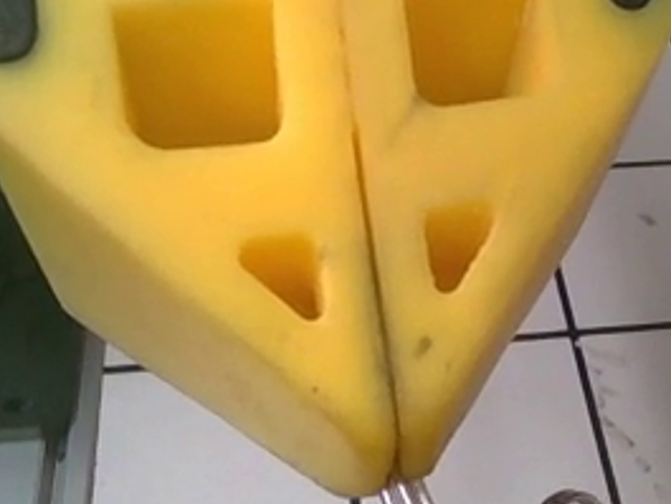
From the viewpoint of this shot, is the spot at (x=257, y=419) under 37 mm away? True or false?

False.

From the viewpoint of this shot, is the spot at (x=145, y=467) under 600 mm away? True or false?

True.

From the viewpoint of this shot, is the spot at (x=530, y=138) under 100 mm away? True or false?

True.

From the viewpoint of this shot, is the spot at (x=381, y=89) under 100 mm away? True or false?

True.

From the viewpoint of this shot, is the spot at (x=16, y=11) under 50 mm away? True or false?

False.

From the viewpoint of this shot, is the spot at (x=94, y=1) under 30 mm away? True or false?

False.

